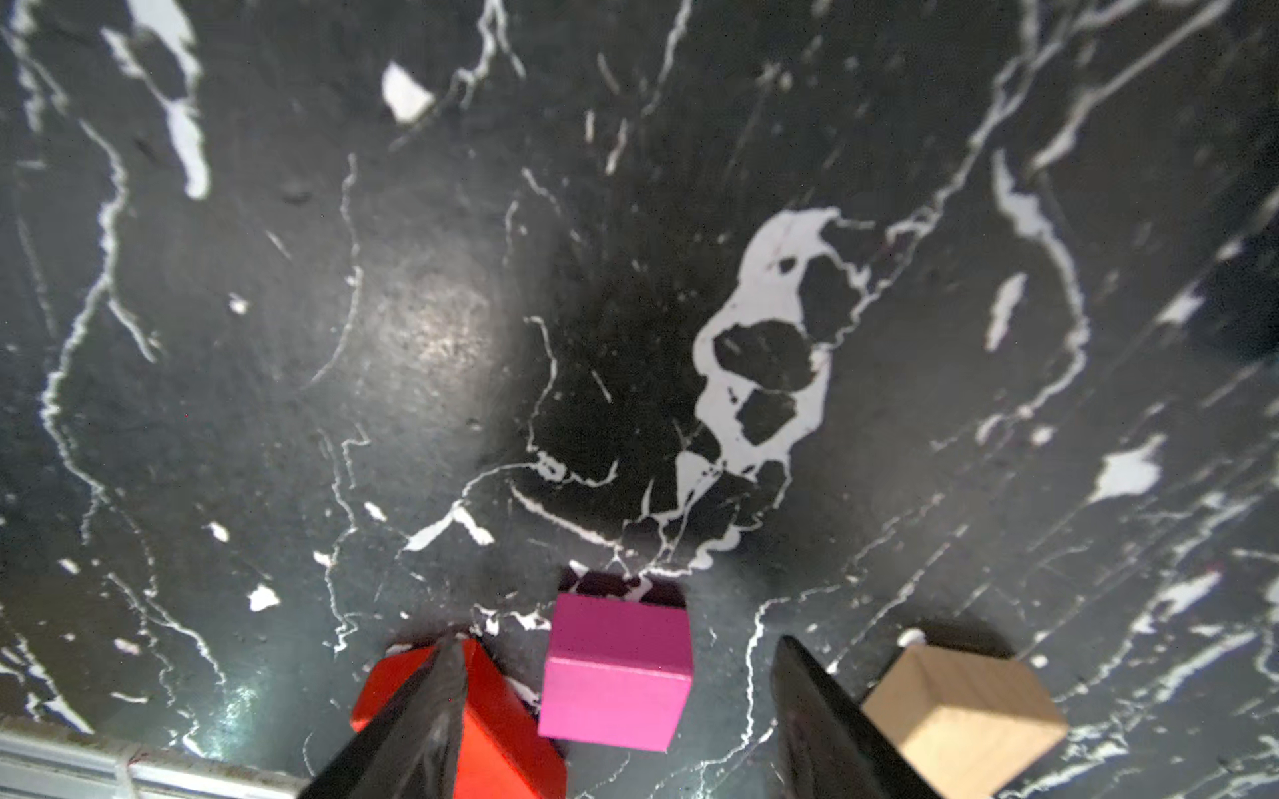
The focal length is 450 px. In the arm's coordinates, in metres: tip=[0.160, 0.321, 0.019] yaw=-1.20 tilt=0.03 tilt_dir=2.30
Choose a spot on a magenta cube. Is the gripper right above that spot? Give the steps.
Magenta cube: pixel (617, 670)
Spot straight below the gripper: (623, 660)
Gap right in the picture: about -0.002 m
Gap up in the picture: about 0.002 m
Picture right, in the arm's axes = (cos(yaw), sin(yaw)) = (cos(-1.20), sin(-1.20)) = (0.362, -0.932)
Picture up, in the arm's axes = (-sin(yaw), cos(yaw)) = (0.932, 0.362)
Move = gap right * picture right + gap up * picture up = -0.002 * (0.362, -0.932) + 0.002 * (0.932, 0.362) = (0.001, 0.003) m
Goal = tip + move = (0.160, 0.321) + (0.001, 0.003) = (0.161, 0.324) m
Distance to move = sqrt(0.001^2 + 0.003^2) = 0.003 m
Lined up (within 0.02 m)? 0.003 < 0.02, so yes
